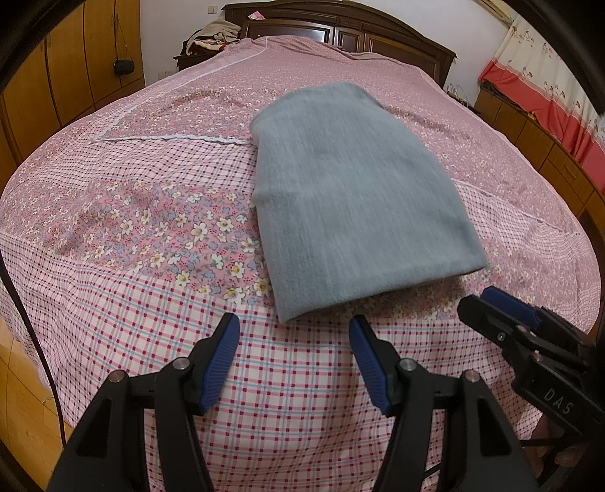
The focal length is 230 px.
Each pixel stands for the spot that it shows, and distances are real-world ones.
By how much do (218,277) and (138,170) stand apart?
131mm

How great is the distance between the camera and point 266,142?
157 mm

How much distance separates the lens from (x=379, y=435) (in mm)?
99

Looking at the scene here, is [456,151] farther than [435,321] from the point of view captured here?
Yes

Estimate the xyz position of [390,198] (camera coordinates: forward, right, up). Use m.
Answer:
(0.145, 0.068, 0.040)

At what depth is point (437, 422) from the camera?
101 mm

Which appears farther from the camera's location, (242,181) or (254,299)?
(242,181)

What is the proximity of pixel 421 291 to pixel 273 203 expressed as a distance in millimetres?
115

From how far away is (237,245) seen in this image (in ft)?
0.46

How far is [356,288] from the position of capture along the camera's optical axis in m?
0.12

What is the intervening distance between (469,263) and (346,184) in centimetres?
10.8

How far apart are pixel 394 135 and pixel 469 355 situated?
0.19m

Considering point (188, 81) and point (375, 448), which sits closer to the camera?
point (375, 448)

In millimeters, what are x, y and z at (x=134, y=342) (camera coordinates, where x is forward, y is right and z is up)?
(101, -88, -48)

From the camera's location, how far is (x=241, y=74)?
419mm

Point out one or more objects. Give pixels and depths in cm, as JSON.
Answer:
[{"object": "pink bedspread", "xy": [143, 235], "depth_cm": 13.3}, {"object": "folded grey pants", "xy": [355, 211], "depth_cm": 13.8}]

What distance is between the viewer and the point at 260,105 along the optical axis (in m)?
0.25

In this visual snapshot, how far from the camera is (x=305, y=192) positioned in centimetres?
13.7
